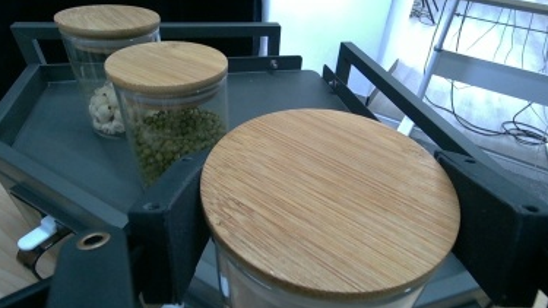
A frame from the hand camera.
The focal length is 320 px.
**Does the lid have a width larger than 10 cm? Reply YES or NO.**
NO.

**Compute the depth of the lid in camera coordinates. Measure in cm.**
7.5

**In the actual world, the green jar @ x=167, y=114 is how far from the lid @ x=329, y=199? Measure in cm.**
12.3

